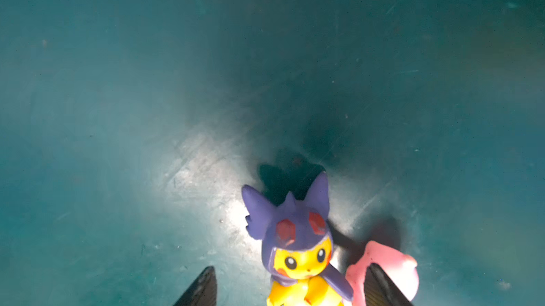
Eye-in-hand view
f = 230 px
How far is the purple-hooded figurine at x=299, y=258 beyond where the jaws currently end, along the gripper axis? 1.0 cm
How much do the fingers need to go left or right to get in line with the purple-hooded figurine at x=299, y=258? right 0.5 cm
